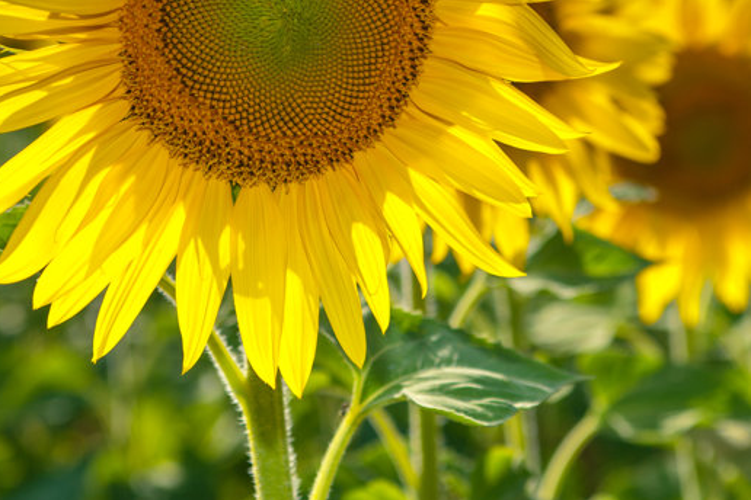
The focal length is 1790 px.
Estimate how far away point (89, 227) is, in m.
0.571
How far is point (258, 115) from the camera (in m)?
0.575
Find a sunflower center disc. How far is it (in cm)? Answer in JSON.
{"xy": [272, 21], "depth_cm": 57.0}
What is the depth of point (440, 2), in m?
0.579
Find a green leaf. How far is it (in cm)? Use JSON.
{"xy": [456, 372], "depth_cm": 58.5}
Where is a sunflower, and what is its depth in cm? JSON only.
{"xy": [256, 34], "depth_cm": 57.0}
